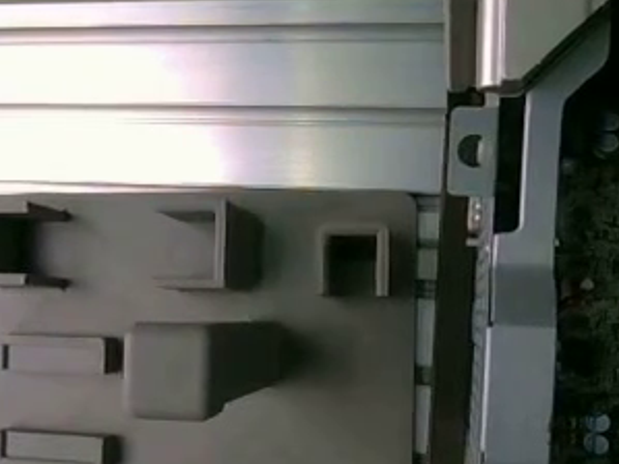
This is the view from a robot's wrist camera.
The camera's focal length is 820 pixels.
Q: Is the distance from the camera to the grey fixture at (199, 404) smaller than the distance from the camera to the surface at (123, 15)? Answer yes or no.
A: yes
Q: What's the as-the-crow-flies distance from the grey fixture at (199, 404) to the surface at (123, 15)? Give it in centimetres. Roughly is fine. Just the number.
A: 22
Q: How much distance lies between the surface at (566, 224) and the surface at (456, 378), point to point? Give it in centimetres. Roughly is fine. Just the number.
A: 7
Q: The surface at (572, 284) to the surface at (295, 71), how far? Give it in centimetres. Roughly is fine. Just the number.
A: 15
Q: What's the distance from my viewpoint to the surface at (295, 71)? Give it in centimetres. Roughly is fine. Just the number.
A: 37
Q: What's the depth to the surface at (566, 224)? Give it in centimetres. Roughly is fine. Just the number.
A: 33
